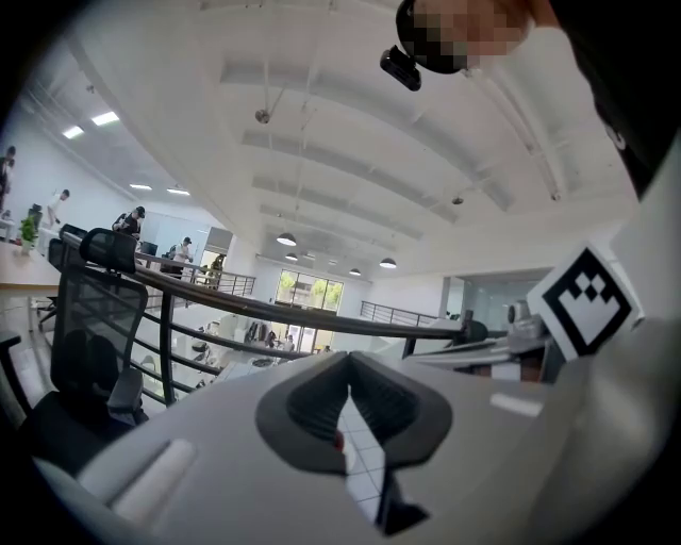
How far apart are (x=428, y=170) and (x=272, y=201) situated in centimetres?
445.3

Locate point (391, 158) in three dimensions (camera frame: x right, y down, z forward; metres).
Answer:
(0.916, -2.204, 2.651)

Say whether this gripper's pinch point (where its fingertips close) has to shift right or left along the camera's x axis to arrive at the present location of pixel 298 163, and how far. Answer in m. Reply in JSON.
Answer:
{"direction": "left", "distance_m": 1.021}

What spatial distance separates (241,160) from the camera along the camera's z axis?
2.868m

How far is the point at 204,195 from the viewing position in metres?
2.251

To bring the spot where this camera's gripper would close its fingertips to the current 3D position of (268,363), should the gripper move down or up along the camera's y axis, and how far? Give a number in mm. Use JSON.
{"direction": "down", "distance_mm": 2901}

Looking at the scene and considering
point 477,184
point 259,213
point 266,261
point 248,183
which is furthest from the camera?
point 266,261

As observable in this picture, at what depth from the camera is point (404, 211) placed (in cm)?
427.5

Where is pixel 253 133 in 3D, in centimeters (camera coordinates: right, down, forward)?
(-178.6, -276.2, 235.1)

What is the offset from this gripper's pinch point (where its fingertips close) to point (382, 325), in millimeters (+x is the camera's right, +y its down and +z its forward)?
(211, 246, 754)

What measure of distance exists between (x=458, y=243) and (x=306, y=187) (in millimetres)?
4588

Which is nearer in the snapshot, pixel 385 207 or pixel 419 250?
pixel 385 207

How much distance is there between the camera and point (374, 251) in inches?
257.74

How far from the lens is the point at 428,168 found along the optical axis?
2632 millimetres

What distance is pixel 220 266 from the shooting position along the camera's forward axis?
4.328m

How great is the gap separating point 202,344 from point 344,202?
553.0 cm

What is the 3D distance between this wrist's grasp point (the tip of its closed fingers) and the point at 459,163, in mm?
3357

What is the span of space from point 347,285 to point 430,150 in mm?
5460

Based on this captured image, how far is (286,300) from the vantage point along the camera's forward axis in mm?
6555

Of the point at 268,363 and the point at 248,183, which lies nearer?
the point at 248,183

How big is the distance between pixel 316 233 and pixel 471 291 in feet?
20.312

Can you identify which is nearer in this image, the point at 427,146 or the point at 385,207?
the point at 427,146

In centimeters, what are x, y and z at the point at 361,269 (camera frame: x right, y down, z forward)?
(77.4, -9.6, 695.0)

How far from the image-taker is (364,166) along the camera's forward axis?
3053mm

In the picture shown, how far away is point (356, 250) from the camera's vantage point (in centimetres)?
669.6

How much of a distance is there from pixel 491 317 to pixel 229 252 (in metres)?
8.623

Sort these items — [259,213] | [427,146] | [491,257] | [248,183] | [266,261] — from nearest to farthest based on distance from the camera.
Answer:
[427,146], [491,257], [248,183], [259,213], [266,261]
